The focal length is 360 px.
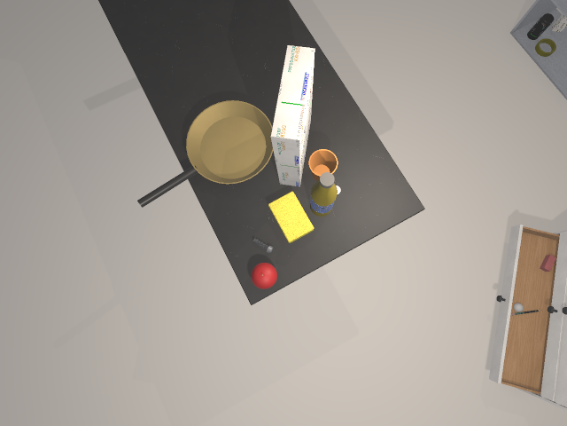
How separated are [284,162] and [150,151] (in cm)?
135.8

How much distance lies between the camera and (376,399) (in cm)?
162.6

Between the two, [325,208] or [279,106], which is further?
[325,208]

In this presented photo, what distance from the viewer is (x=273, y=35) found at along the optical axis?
108.2 centimetres

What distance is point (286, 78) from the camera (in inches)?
27.71

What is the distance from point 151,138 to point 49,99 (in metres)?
0.66

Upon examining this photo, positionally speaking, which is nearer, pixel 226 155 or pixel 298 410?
pixel 226 155

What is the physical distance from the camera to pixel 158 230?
1.84 m

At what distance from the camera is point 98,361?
1719mm

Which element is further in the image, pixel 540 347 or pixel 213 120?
pixel 540 347

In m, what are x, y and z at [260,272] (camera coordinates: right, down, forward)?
(-0.055, 0.143, 0.874)

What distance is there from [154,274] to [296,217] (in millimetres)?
1142

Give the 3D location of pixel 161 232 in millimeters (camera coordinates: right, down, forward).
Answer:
(-623, 102, 1839)

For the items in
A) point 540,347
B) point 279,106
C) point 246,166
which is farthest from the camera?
point 540,347

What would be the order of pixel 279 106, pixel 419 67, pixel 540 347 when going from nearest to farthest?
pixel 279 106, pixel 540 347, pixel 419 67

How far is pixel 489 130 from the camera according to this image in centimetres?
187.2

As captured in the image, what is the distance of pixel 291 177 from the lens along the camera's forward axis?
910 mm

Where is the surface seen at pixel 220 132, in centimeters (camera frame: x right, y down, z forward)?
(-17.9, -22.7, 101.8)

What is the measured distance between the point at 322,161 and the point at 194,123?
0.37 metres

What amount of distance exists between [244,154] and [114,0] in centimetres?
67.8

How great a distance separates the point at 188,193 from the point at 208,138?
915 millimetres

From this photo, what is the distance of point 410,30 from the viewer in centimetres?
201.9

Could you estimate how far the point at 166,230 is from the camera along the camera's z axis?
1.84 metres
